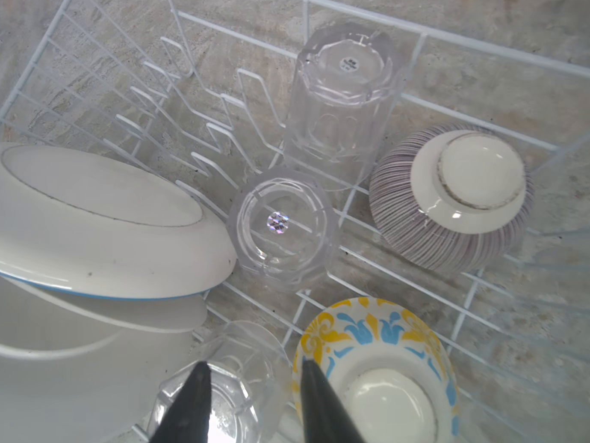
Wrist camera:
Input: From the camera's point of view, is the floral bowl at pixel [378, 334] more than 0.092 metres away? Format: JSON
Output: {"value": true}
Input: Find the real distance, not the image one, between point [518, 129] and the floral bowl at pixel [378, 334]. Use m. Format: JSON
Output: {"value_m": 0.225}
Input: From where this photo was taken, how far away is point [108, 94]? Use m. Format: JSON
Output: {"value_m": 0.335}
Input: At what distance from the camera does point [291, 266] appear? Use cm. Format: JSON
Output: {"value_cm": 17.0}
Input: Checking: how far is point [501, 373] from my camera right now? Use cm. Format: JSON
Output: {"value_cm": 25.3}
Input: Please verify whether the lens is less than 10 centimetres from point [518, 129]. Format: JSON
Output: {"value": false}
